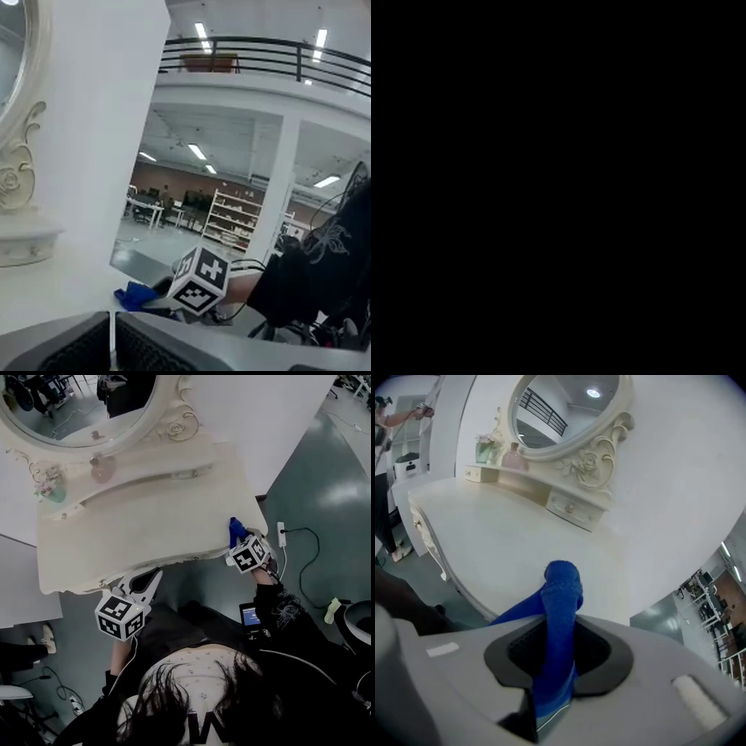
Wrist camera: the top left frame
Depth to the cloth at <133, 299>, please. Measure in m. Approximately 0.350 metres.
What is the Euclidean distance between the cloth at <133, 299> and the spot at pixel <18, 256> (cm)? Approximately 28.4 centimetres.
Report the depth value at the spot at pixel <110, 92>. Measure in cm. Approximately 68.7 centimetres.
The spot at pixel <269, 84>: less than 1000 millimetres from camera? No.
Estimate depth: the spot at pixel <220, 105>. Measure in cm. Approximately 283.4 centimetres.
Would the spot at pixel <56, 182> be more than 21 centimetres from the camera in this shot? Yes.
